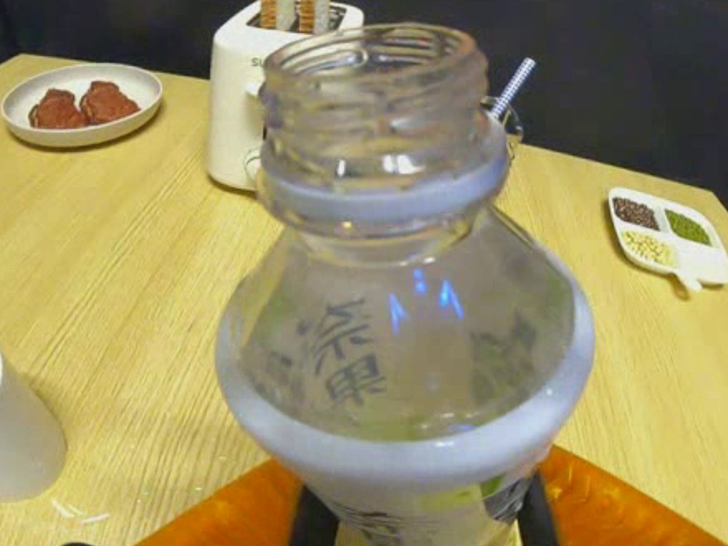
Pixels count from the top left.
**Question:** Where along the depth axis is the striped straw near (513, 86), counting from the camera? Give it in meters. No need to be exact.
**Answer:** 0.54 m

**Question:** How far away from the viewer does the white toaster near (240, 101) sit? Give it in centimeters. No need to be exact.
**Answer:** 41 cm

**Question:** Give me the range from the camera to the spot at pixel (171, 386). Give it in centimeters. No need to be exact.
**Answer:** 32 cm

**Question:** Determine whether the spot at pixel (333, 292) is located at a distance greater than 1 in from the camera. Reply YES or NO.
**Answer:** YES

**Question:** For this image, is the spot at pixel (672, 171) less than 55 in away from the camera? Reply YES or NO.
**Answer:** YES

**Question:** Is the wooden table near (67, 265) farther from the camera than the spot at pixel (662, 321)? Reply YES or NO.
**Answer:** NO

